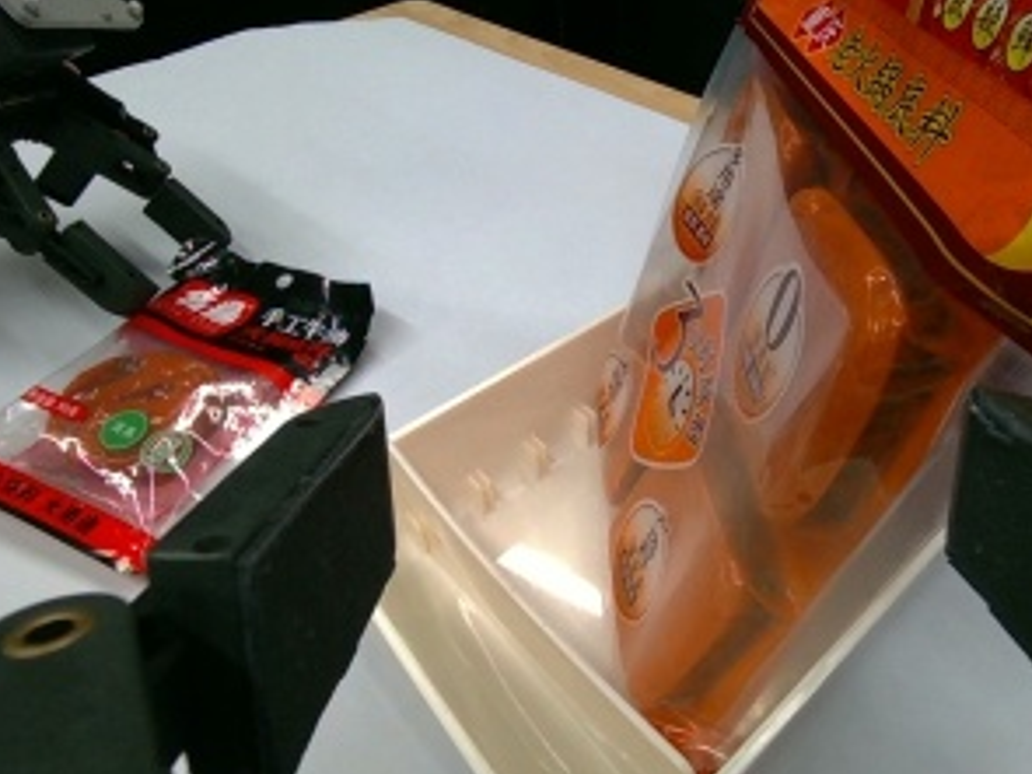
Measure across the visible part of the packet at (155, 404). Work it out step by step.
Actual span ≈ 15.1 cm
Endpoints: (33, 519), (298, 270)
Apparent span = √((298 − 33)² + (519 − 270)²) = 364 px
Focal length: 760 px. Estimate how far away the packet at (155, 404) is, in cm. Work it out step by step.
Distance = focal length × actual span / apparent span = 760 × 15.1 / 364 = 31.5 cm
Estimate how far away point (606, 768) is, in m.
0.211
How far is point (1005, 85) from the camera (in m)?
0.121
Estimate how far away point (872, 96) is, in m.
0.159
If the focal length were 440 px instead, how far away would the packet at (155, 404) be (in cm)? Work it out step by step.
Distance = focal length × actual span / apparent span = 440 × 15.1 / 364 = 18.3 cm
